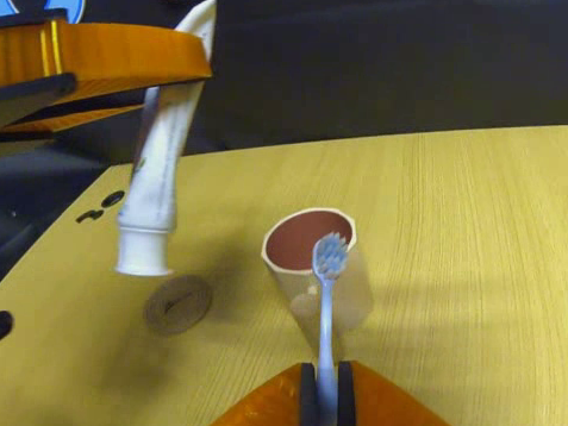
Prompt: Which is further into the scene, the spot at (361, 306) or the round brown coaster at (179, 304)?
Response: the round brown coaster at (179, 304)

Prompt: Give me the range from the camera to the spot at (444, 37). (Unit: cm)
Response: roughly 40.0 cm

Prompt: The spot at (515, 118) closer than 110 cm to the lens? (Y/N)
Response: Y

Prompt: Estimate depth: the spot at (319, 123). (Unit: cm)
Response: roughly 57.4 cm

Prompt: From the camera, how far is the spot at (282, 63)? (Unit: cm)
Response: roughly 48.9 cm

Prompt: Checking: how far is the round brown coaster at (179, 304) from the spot at (361, 306)? (Unit: cm)
Response: roughly 21.5 cm

